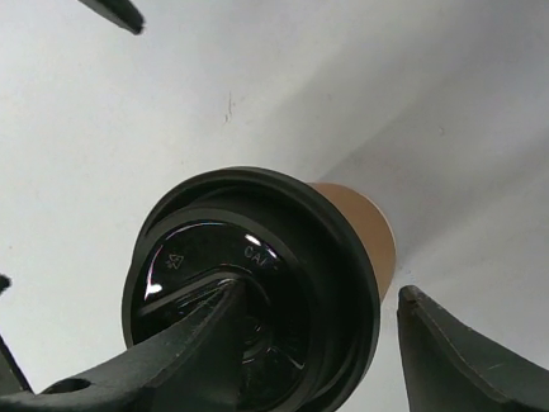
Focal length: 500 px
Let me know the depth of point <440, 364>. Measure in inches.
Approx. 3.5in
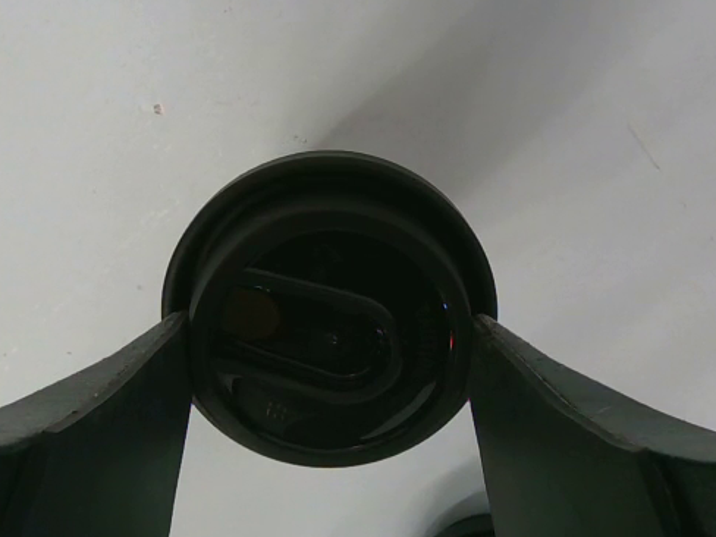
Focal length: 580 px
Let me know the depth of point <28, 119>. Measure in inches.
Approx. 9.2in
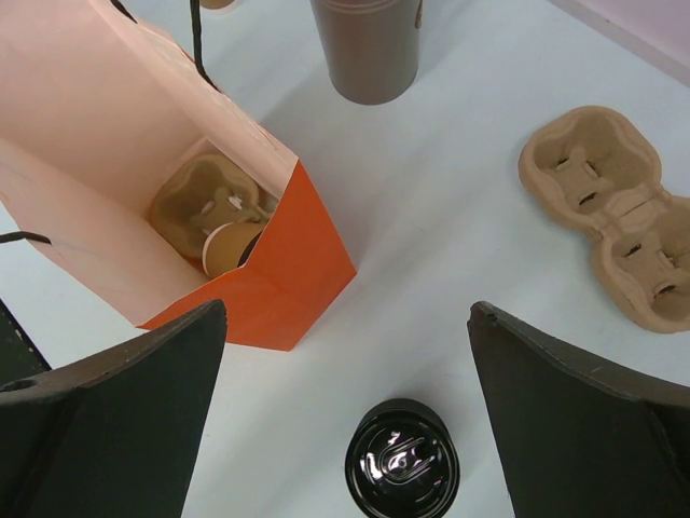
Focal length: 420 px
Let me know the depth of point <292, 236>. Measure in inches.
Approx. 8.7in
